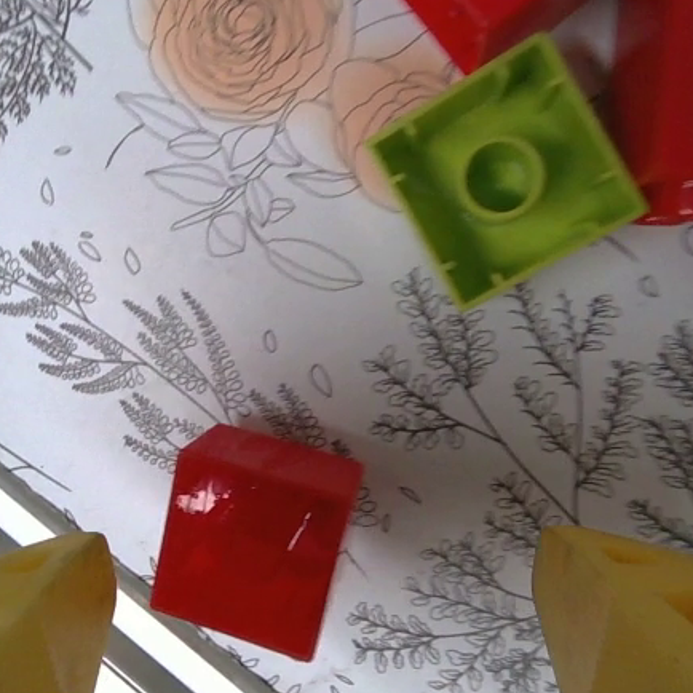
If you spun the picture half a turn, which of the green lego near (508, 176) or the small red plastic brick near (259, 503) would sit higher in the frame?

the small red plastic brick

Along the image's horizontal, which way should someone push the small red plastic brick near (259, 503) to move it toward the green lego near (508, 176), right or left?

right

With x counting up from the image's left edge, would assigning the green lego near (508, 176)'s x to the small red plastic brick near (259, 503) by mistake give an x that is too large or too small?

too large

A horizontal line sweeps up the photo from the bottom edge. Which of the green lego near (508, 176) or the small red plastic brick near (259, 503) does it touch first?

the small red plastic brick

